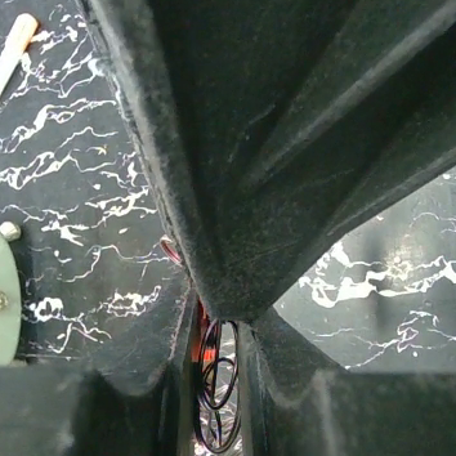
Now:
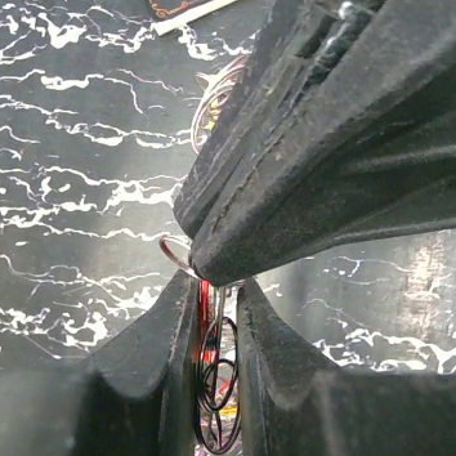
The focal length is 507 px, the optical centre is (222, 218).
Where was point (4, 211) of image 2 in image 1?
[103, 205]
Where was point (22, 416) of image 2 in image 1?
on the gripper
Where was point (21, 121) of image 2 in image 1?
[98, 118]
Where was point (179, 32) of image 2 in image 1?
out of view
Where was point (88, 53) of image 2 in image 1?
hidden
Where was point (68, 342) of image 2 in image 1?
hidden
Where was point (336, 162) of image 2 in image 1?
moved
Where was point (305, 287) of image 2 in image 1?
[408, 204]
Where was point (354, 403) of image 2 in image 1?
on the gripper
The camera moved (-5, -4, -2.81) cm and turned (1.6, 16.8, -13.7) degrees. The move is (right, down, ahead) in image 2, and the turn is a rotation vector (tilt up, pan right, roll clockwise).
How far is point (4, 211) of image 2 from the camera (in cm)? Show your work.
In image 1: (103, 205)
Lens distortion: small
Without the rotation = (103, 205) rotated by (-1.6, -16.8, 13.7) degrees = (-63, 168)
Parallax in x = -63 - 4 = -67 px
Pixels from centre = -63 - 222 = -285 px
Depth = (focal length * move right - pixels from centre * move ahead) / parallax = (507 * (-5) - (-285) * (-2.81)) / (-67) = (-2535 - 800.85) / (-67) = -3335.85 / (-67) = 49.8 cm
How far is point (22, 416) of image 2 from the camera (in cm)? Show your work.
In image 1: it moves with the camera, so can't triangulate
Depth by eye ≈ 3.2 cm
